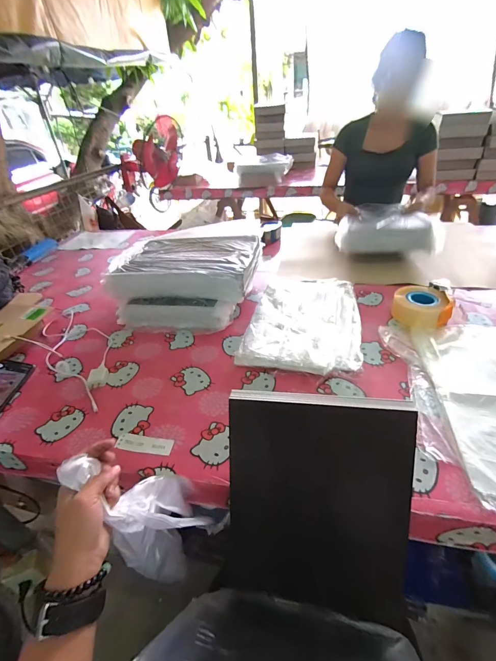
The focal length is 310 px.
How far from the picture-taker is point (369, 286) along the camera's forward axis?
37.14 inches

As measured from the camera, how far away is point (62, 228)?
5.510 ft

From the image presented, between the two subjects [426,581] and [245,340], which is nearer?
[245,340]

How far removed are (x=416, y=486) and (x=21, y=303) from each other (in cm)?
100.0

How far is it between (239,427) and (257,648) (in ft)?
0.96

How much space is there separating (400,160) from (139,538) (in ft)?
5.11

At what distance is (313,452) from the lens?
1.370 feet

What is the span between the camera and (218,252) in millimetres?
890

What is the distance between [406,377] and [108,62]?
8.830ft

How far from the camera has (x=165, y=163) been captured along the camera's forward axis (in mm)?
1926

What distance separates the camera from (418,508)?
438 millimetres

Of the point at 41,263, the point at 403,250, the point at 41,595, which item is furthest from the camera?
the point at 41,263

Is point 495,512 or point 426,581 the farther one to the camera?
point 426,581

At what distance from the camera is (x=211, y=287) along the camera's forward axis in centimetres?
78.3

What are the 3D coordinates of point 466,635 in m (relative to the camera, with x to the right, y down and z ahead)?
(0.589, 0.824, 0.823)

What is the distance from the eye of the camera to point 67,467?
1.129 ft

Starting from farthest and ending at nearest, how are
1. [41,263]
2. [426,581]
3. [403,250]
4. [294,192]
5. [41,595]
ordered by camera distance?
[294,192], [41,263], [403,250], [426,581], [41,595]

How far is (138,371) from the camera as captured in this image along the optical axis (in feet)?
2.33

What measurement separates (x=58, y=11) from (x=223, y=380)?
2356mm

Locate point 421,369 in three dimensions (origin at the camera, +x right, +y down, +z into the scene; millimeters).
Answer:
(362, 81, 637)

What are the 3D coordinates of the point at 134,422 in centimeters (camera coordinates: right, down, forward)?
(-22.3, 18.0, 59.8)

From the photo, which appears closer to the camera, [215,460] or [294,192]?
[215,460]

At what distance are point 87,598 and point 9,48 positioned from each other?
2112mm
